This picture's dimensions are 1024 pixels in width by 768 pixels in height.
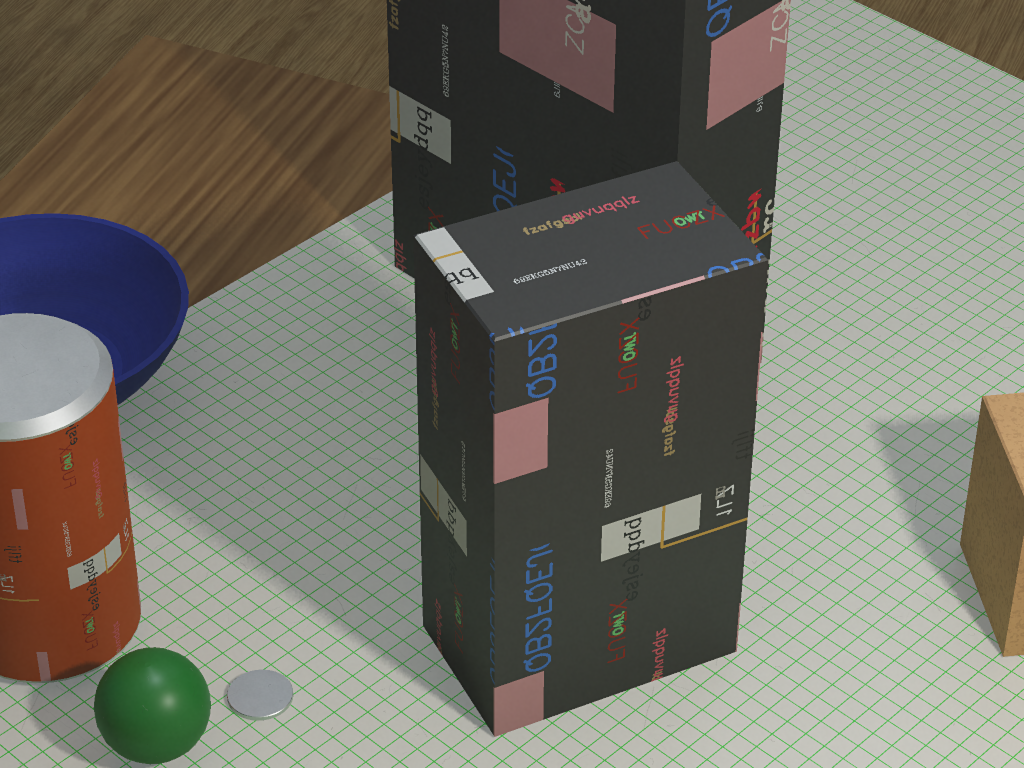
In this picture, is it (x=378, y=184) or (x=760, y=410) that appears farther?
(x=378, y=184)

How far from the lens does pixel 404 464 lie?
3.437ft

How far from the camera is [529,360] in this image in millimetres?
834

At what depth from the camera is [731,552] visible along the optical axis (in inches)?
36.76

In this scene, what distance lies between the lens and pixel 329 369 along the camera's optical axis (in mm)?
1092

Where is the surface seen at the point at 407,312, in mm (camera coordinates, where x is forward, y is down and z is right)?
(1122, -30, -44)

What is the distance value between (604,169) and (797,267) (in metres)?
0.163

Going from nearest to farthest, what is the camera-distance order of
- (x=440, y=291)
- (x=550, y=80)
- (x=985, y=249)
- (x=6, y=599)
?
(x=440, y=291) → (x=6, y=599) → (x=550, y=80) → (x=985, y=249)

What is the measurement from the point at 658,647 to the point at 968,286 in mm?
272

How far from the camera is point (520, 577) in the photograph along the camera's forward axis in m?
0.892

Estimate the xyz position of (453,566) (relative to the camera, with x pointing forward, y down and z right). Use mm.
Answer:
(924, 63, -20)

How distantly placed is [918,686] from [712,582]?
0.282ft

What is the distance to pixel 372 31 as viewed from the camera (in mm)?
2705

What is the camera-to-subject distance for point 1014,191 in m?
1.190

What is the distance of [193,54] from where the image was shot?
1276 millimetres

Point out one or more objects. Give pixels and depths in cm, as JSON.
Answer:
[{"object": "coin", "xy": [260, 695], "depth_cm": 94.9}]

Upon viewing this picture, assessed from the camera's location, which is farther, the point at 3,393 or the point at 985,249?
the point at 985,249

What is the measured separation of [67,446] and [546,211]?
0.580ft
